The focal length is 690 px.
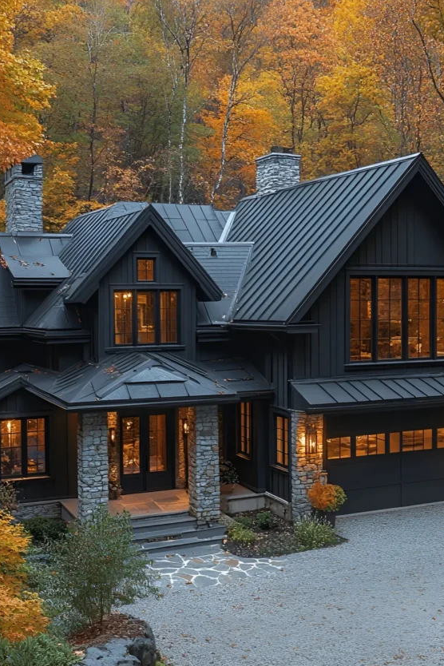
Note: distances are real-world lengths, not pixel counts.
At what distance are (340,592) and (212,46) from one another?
2297cm

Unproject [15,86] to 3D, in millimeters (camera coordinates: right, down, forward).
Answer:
(-4606, -5496, 15256)

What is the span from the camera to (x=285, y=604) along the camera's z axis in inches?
443

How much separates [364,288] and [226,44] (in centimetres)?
1611

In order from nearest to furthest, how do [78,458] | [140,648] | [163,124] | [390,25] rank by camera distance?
[140,648]
[78,458]
[390,25]
[163,124]

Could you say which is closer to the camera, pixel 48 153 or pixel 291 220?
pixel 291 220

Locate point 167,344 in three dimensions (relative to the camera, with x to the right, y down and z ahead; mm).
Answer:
(-1237, 259, 15708)

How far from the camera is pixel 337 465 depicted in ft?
51.3

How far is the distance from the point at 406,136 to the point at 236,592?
2275 centimetres

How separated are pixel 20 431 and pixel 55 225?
13.2 meters

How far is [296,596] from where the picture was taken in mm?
11545

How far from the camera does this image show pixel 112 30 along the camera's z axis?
30.2 metres

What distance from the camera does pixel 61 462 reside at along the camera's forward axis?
15.9 metres

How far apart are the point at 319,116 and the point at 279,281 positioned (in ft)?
65.1

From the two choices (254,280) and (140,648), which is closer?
(140,648)

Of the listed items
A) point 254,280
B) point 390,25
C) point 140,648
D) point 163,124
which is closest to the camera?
point 140,648

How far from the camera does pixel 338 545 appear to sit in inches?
547

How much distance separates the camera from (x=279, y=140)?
33.4 m

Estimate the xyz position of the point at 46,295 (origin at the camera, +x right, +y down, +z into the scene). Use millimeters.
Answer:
(-4283, -928, 16893)

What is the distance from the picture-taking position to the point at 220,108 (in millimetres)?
31435

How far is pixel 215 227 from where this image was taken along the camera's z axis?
20338 millimetres

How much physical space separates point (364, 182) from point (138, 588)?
10565mm

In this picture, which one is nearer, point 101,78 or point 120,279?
point 120,279
